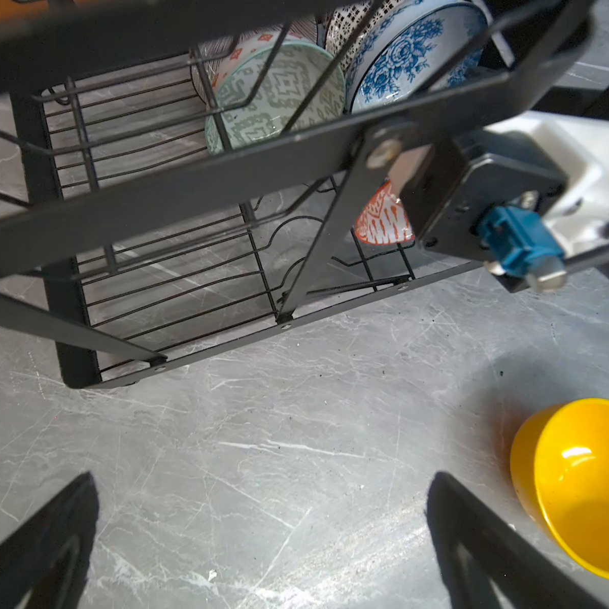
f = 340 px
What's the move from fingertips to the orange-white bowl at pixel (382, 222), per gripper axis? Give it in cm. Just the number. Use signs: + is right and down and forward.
[8.7, -2.4, 18.0]
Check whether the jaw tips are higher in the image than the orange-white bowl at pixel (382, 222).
no
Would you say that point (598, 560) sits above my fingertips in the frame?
no
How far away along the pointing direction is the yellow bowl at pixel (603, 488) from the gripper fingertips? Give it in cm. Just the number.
11.7
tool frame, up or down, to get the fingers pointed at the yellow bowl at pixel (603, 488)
down
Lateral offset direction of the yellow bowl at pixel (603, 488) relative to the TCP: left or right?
right
